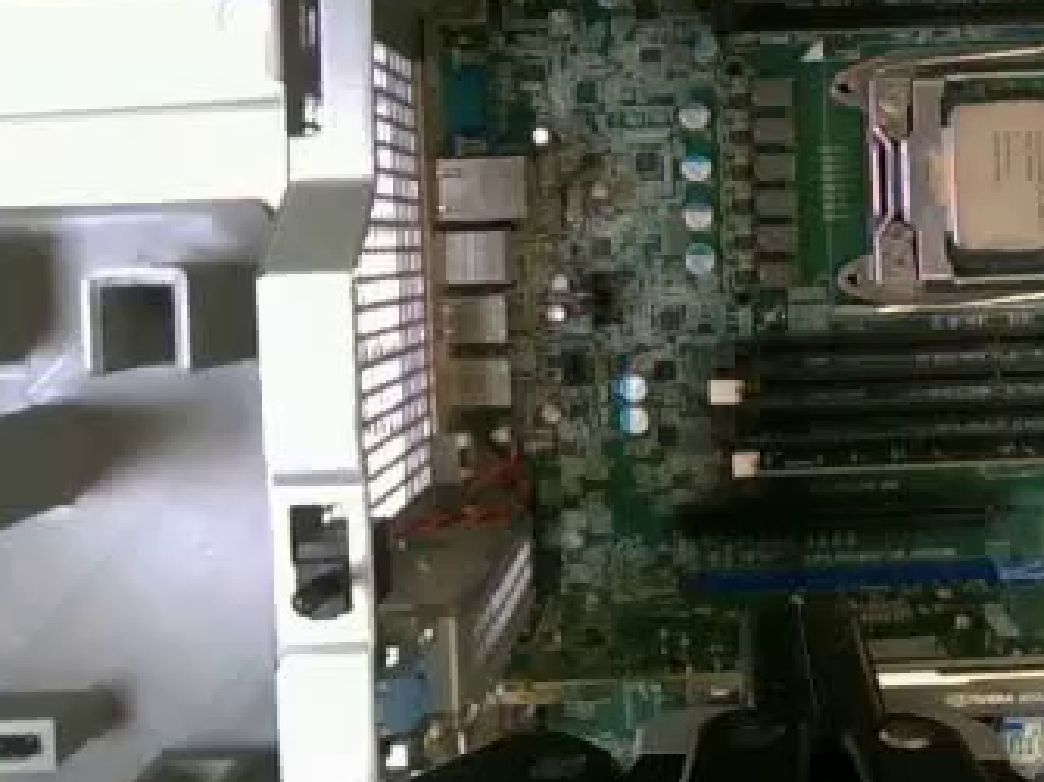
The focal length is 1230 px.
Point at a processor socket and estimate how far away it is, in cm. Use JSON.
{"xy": [1011, 154], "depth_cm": 35.2}
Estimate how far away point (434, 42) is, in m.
0.34
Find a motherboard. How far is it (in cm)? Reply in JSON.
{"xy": [983, 253], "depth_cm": 35.5}
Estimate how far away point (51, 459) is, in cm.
35.8
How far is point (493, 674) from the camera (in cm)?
28.7
